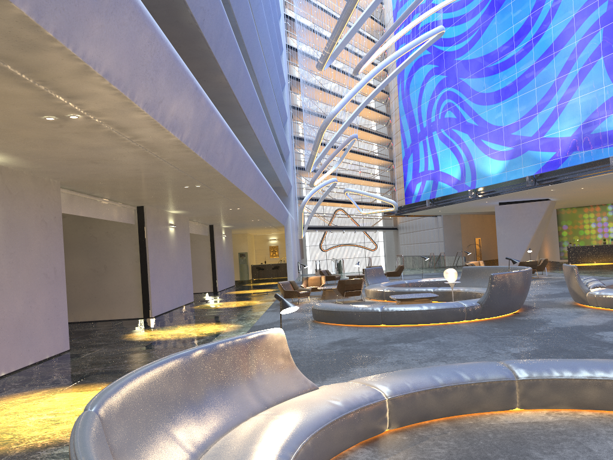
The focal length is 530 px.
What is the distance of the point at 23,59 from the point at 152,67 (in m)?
1.71

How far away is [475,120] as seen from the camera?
32.3m

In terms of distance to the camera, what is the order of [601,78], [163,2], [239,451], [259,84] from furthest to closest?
[601,78], [259,84], [163,2], [239,451]

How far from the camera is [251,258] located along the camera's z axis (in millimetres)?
41366

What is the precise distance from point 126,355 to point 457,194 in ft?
84.5

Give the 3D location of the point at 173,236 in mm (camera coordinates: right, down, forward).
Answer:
(-4803, -407, 19217)

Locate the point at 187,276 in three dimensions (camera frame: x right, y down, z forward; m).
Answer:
(-4.67, 1.11, 20.76)

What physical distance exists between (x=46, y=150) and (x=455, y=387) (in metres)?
6.70

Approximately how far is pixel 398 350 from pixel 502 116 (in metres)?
24.9

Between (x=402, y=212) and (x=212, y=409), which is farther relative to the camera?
(x=402, y=212)

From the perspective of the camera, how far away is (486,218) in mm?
49840

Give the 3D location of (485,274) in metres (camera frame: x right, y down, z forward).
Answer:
(5.02, 0.72, 14.86)

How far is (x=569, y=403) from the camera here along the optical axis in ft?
16.3

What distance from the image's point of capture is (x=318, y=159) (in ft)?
96.0

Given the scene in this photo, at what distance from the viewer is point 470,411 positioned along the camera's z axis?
501 centimetres

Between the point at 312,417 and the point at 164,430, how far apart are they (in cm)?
122

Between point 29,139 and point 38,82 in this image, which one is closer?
point 38,82

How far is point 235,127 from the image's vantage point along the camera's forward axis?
20702mm

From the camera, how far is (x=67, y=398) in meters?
6.81

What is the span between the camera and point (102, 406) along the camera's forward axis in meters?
2.63

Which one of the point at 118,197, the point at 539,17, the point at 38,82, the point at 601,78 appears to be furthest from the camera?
the point at 539,17

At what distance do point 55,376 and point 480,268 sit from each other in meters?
11.2
